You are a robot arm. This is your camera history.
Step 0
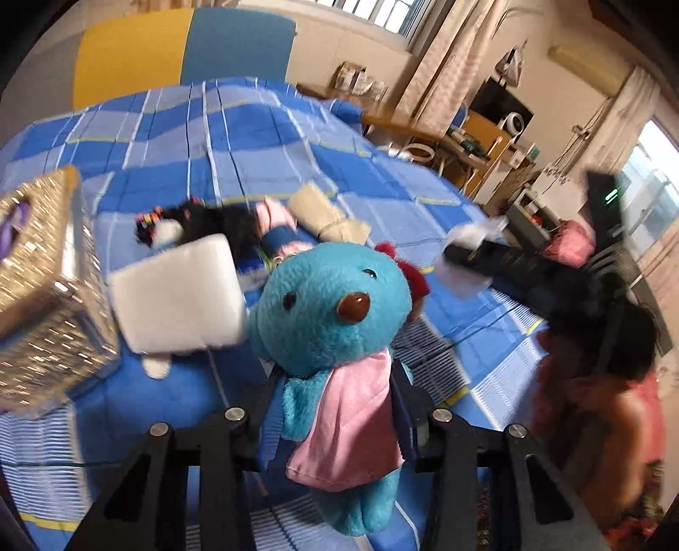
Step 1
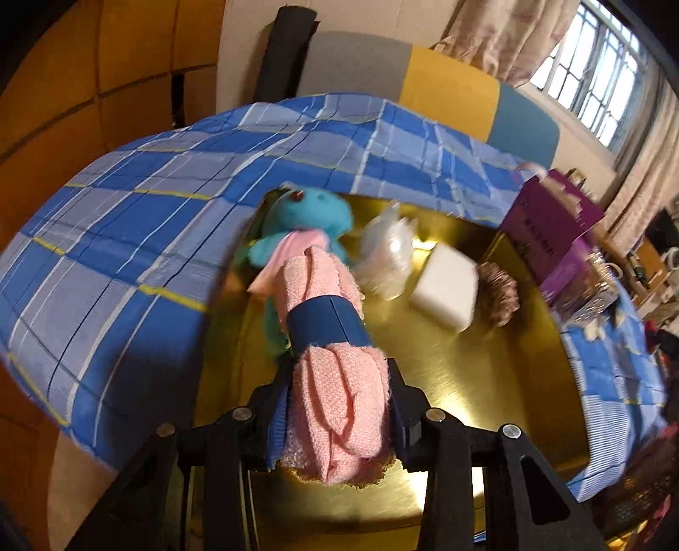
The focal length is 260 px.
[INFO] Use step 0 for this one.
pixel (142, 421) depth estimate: 0.127 meters
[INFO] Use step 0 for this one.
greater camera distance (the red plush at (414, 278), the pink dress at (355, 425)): the red plush
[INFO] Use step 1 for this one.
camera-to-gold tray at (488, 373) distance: 0.196 meters
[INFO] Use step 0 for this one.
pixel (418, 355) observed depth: 0.237 meters
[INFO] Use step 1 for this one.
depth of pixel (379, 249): 0.203 meters
